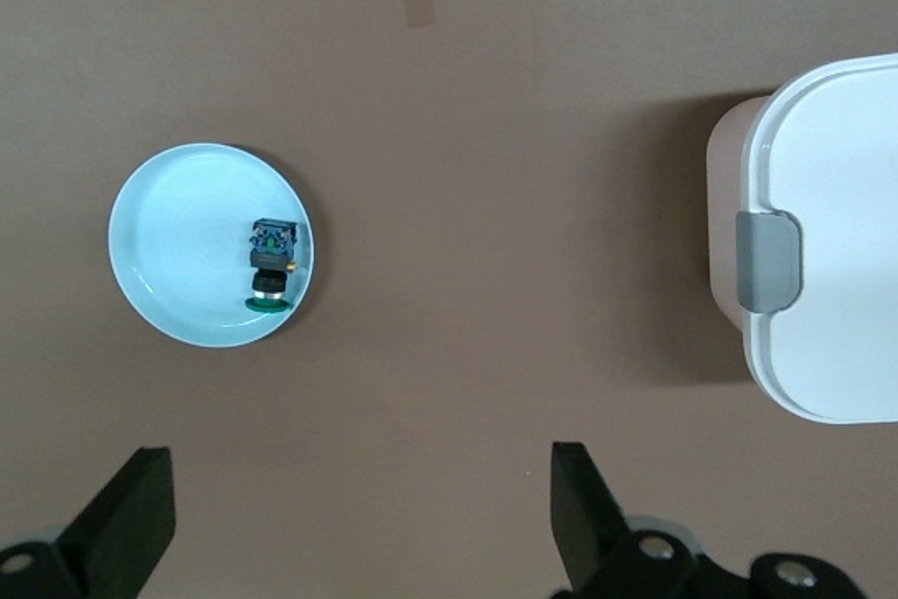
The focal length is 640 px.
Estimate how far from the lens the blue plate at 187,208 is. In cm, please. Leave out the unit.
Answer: 57.3
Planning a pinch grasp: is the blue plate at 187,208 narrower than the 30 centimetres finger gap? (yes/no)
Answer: Yes.
